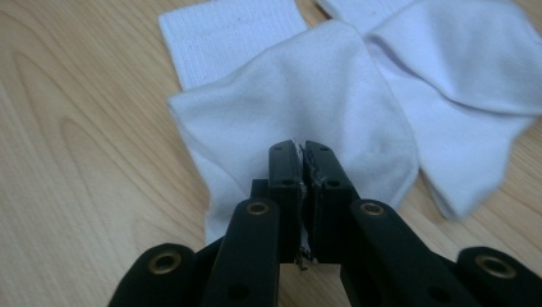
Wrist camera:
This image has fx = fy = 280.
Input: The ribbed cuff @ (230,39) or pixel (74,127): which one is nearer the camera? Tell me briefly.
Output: Pixel (74,127) is the nearer one.
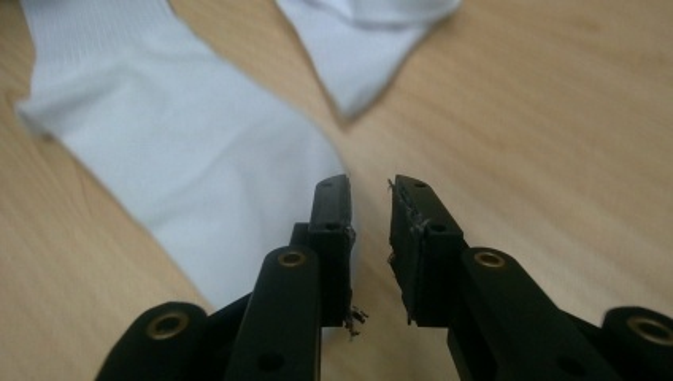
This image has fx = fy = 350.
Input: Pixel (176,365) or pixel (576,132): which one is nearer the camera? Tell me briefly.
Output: Pixel (176,365) is the nearer one.
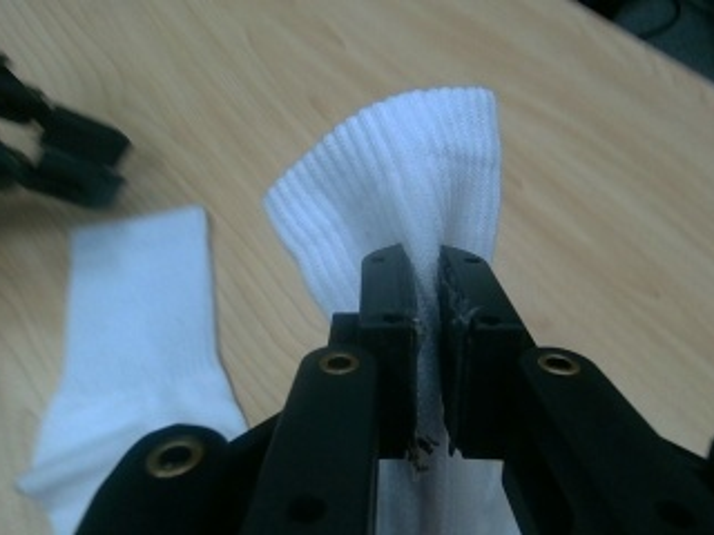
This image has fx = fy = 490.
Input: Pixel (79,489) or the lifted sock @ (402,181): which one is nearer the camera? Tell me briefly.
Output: The lifted sock @ (402,181) is the nearer one.
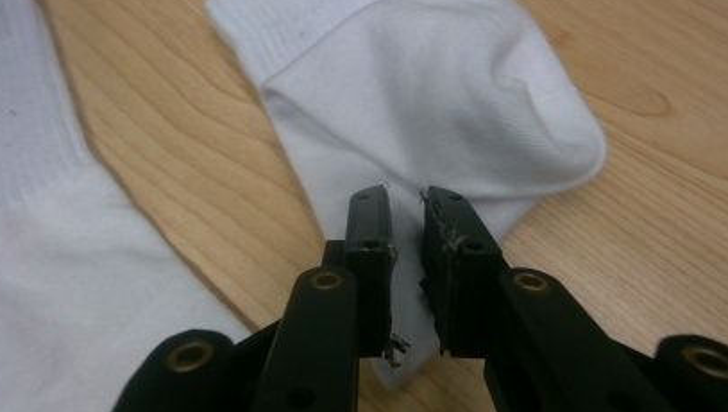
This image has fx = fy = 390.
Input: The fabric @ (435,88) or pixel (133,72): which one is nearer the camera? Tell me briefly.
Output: The fabric @ (435,88) is the nearer one.
